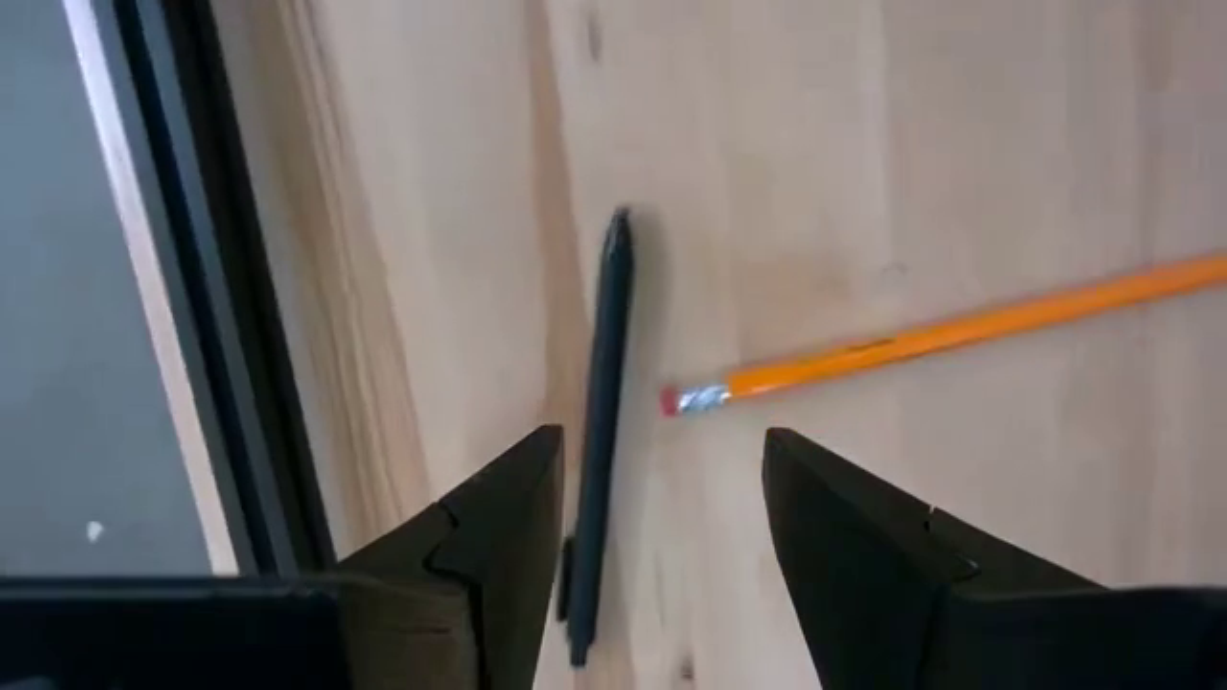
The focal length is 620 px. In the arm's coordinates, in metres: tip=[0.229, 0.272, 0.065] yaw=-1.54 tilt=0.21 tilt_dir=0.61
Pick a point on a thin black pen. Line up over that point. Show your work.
Thin black pen: at (599, 414)
Where the gripper would land: (683, 369)
Offset right in the image ~ -0.025 m
Offset up in the image ~ -0.013 m
Image right, in the arm's axes = (cos(yaw), sin(yaw)) = (cos(-1.54), sin(-1.54)) = (0.031, -1.000)
Image up, in the arm's axes = (-sin(yaw), cos(yaw)) = (1.000, 0.031)
Move = offset right * image right + offset up * image up = -0.025 * (0.031, -1.000) + (-0.013) * (1.000, 0.031) = (-0.014, 0.025) m
Target = tip + move = (0.229, 0.272) + (-0.014, 0.025) = (0.215, 0.297) m
Distance to move = sqrt((-0.014)**2 + 0.025**2) = 0.029 m
Already lined up (within 0.02 m)? 0.029 >= 0.02, so no
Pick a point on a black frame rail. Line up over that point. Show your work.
Black frame rail: at (219, 288)
Where the gripper would land: (683, 369)
Offset right in the image ~ -0.136 m
Offset up in the image ~ 0.025 m
Image right, in the arm's axes = (cos(yaw), sin(yaw)) = (cos(-1.54), sin(-1.54)) = (0.031, -1.000)
Image up, in the arm's axes = (-sin(yaw), cos(yaw)) = (1.000, 0.031)
Move = offset right * image right + offset up * image up = -0.136 * (0.031, -1.000) + 0.025 * (1.000, 0.031) = (0.021, 0.137) m
Target = tip + move = (0.229, 0.272) + (0.021, 0.137) = (0.250, 0.409) m
Distance to move = sqrt(0.021**2 + 0.137**2) = 0.139 m
Already lined up (within 0.02 m)? 0.139 >= 0.02, so no
